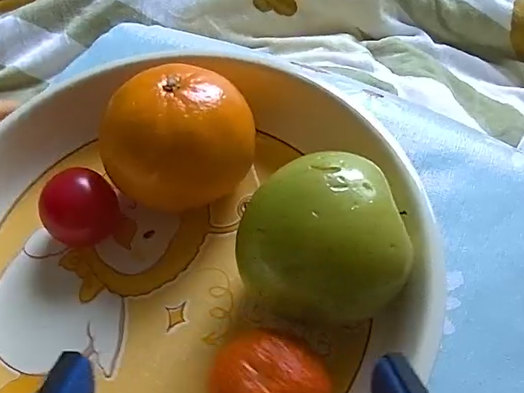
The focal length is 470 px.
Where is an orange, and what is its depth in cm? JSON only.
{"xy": [178, 134], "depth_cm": 15.3}
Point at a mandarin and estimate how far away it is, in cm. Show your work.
Pixel: (272, 390)
Edge pixels: (208, 386), (332, 386)
Apparent size = 332 − 208 = 124 px
Physical size ≈ 3.4 cm
Depth = focal length × physical size ÷ apparent size = 470 × 3.4 ÷ 124 = 12.9 cm
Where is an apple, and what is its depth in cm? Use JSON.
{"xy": [323, 241], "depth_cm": 12.6}
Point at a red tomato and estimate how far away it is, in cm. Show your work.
Pixel: (80, 211)
Edge pixels: (48, 232), (109, 183)
Apparent size = √((109 − 48)² + (232 − 183)²) = 78 px
Physical size ≈ 3.0 cm
Depth = focal length × physical size ÷ apparent size = 470 × 3.0 ÷ 78 = 18.1 cm
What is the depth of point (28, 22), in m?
0.55
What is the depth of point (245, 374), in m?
0.12
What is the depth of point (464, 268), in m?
0.17
